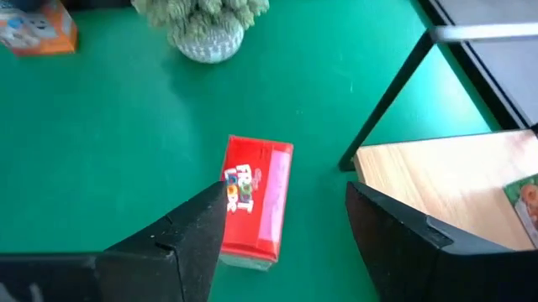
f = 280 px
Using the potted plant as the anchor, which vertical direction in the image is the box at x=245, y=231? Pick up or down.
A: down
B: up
A: down

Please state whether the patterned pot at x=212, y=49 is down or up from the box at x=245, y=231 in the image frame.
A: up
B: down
A: up

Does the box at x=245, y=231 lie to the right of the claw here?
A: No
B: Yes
A: No

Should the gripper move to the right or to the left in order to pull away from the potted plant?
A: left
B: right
B: right

